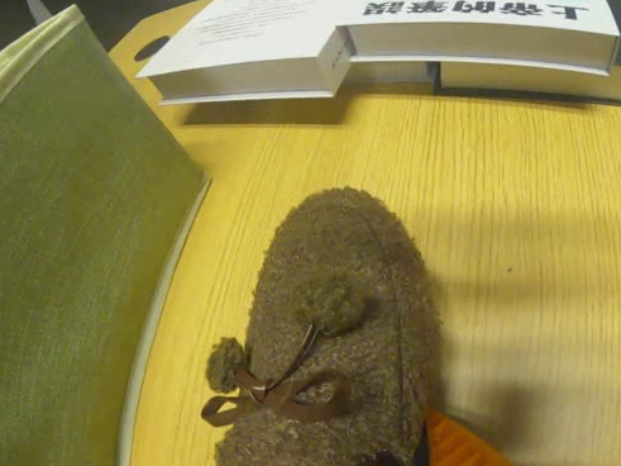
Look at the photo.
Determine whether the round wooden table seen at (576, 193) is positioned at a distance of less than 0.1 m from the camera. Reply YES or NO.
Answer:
NO
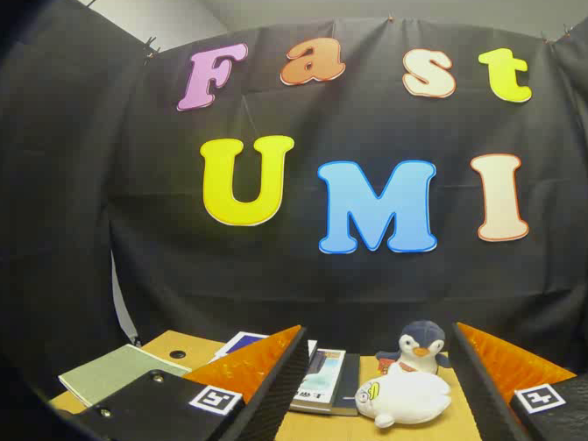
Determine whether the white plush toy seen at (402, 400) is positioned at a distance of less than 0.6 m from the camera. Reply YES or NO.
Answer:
YES
